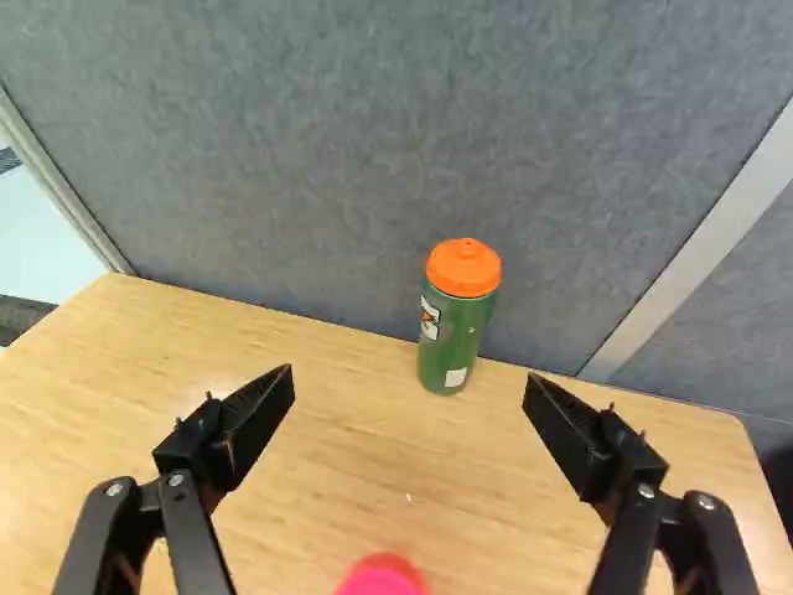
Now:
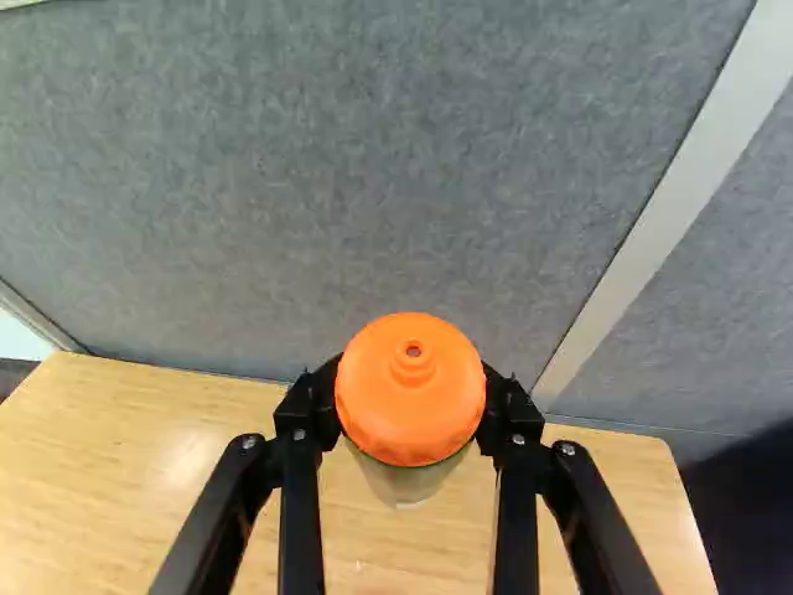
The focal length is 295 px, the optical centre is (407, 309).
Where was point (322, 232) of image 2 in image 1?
[421, 130]
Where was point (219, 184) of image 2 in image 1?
[329, 65]
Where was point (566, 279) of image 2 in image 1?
[676, 202]
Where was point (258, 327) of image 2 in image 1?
[320, 254]
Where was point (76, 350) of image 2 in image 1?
[128, 272]
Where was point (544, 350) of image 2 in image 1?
[625, 297]
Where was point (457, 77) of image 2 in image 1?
out of view
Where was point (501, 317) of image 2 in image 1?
[588, 251]
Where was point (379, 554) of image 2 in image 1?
[431, 490]
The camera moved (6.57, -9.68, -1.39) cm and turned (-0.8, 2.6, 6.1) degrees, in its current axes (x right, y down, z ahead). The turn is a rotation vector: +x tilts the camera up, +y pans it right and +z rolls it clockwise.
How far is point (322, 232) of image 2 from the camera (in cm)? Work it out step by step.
Match in image 1: (421, 130)
Lens distortion: small
Without the rotation = (421, 130) rotated by (0.8, -2.6, -6.1) degrees = (388, 124)
Parallax in y = 124 - 232 = -108 px
Pixels from centre = 124 - 309 = -185 px
Depth = (focal length * move down - pixels from centre * move ahead) / parallax = (295 * (-9.68) - (-185) * (-1.39)) / (-108) = (-2855.6 - 257.15) / (-108) = -3112.75 / (-108) = 28.8 cm
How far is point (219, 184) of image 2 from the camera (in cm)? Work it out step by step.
Match in image 1: (329, 65)
Lens distortion: small
Without the rotation = (329, 65) rotated by (0.8, -2.6, -6.1) degrees = (287, 65)
Parallax in y = 65 - 184 = -119 px
Pixels from centre = 65 - 309 = -244 px
Depth = (focal length * move down - pixels from centre * move ahead) / parallax = (295 * (-9.68) - (-244) * (-1.39)) / (-119) = (-2855.6 - 339.16) / (-119) = -3194.76 / (-119) = 26.8 cm
